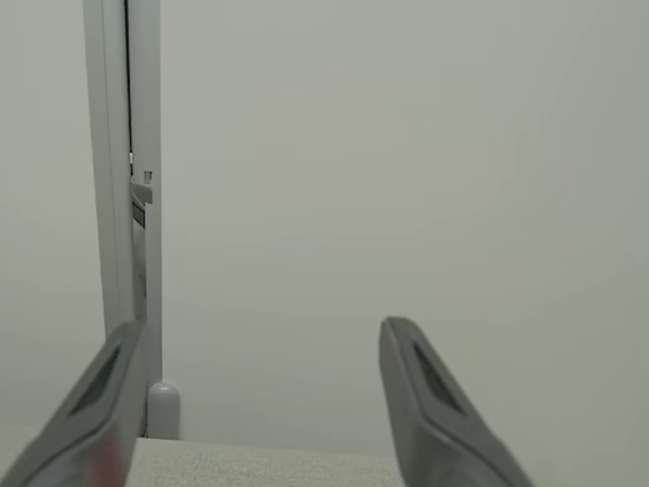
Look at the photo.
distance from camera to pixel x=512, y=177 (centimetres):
61.8
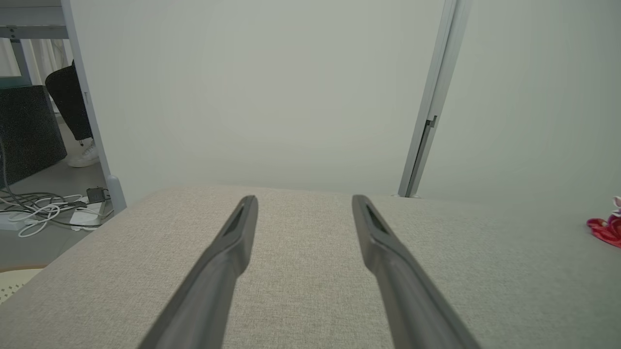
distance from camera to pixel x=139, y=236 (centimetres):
32.7
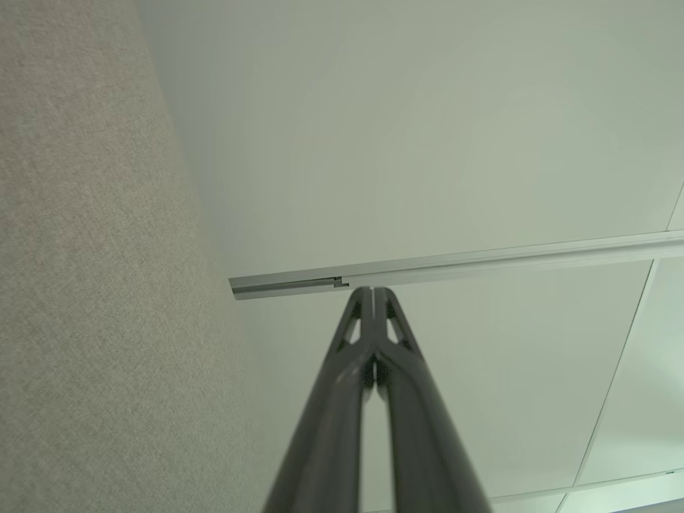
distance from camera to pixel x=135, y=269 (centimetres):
26.4
